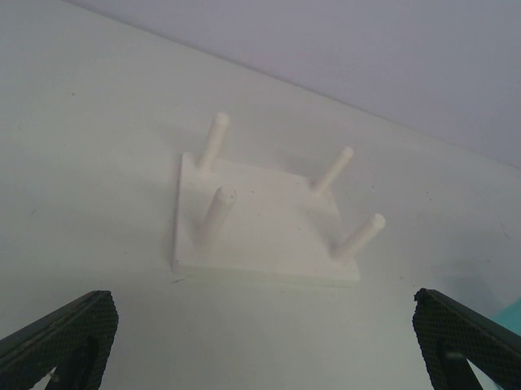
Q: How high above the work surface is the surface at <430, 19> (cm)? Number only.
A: 15.9
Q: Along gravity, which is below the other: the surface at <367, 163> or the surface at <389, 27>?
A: surface at <367, 163>
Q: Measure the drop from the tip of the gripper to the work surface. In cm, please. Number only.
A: 12.4
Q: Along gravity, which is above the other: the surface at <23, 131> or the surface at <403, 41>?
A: surface at <403, 41>
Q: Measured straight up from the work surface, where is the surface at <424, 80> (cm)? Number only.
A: 8.4
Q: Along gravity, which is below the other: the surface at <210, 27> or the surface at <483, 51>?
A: surface at <210, 27>
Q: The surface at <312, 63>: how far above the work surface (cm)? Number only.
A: 4.1
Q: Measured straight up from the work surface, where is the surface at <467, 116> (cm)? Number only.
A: 5.8
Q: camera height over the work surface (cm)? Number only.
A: 21.0
